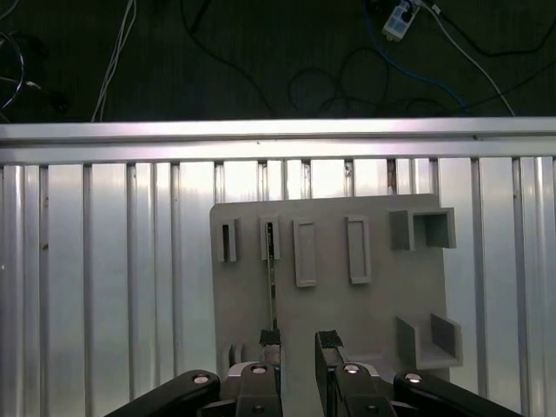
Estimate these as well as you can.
camera to the counter at (105, 261) distance pls
[centimetres] Round it.

31 cm

quick q: the point at (537, 82) under 80 cm from the cam?

no

What's the camera's distance to the grey holder at (373, 304) in centimetres? Round it.

31 cm

Find the distance between the point at (293, 283) and the camera. [centimetres] Round it.

30 cm

Pick the farther one: the point at (155, 43) or the point at (246, 252).

the point at (155, 43)

distance camera the point at (489, 330)
[centimetres] Round it.

32 cm

